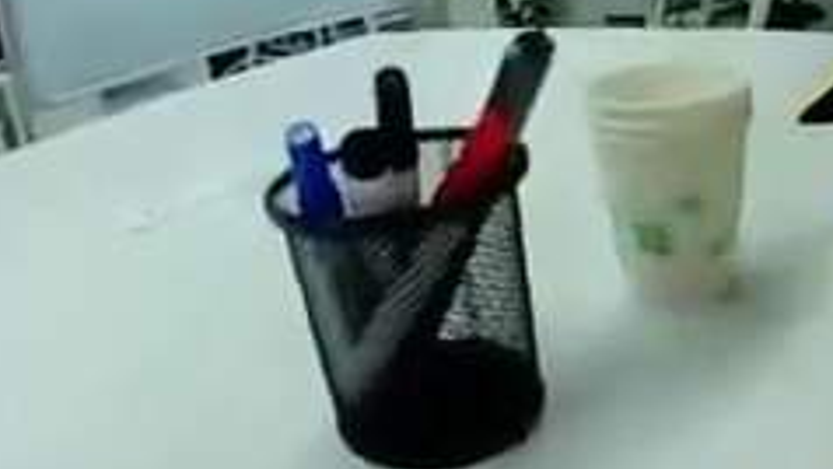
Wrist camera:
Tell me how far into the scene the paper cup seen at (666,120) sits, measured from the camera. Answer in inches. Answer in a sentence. The estimated depth of the paper cup seen at (666,120) from the camera is 10.8in.
